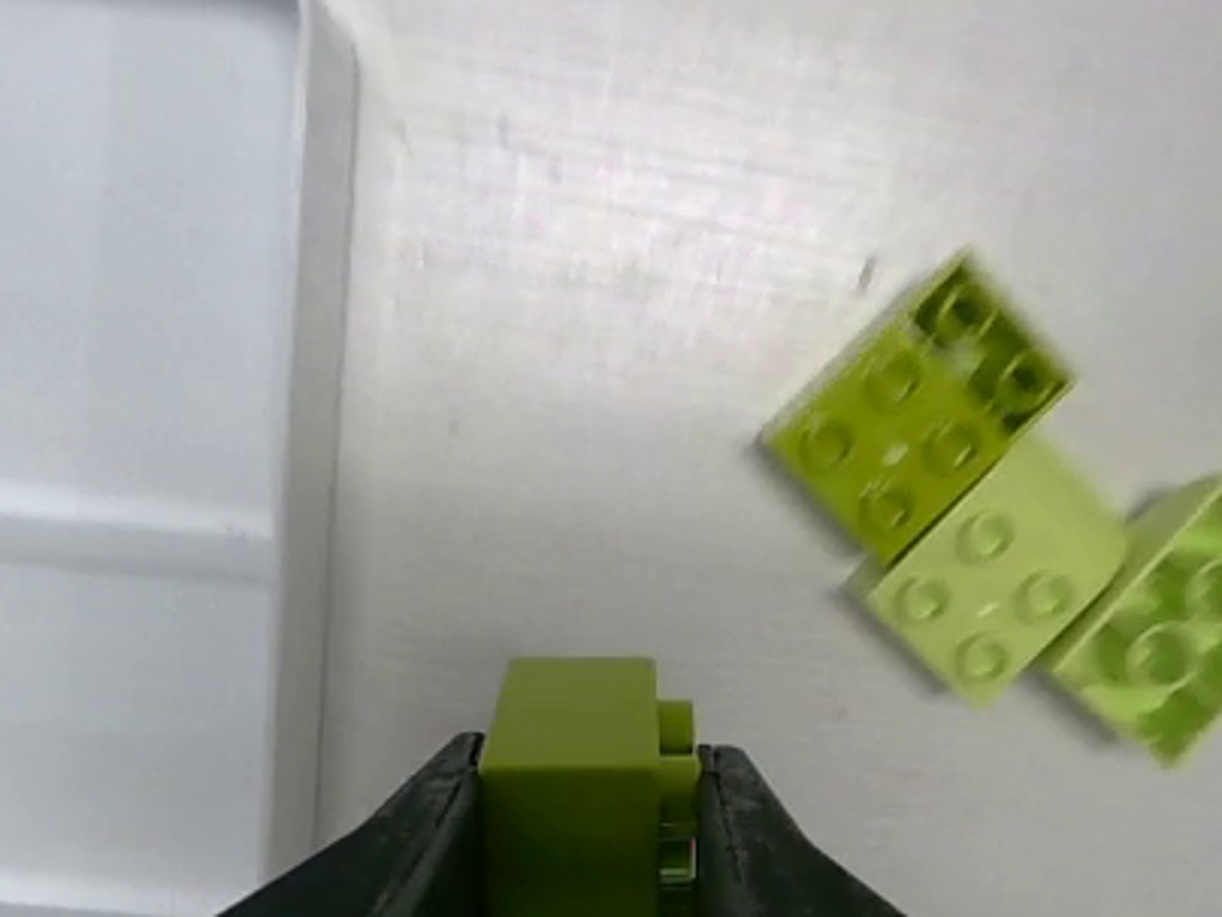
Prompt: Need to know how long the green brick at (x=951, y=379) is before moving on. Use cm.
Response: 4.7

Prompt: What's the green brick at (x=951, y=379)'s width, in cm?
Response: 3.3

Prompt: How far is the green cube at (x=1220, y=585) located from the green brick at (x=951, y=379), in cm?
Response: 6.5

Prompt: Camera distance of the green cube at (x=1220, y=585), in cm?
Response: 22.0

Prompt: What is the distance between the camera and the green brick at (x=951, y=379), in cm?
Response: 20.9

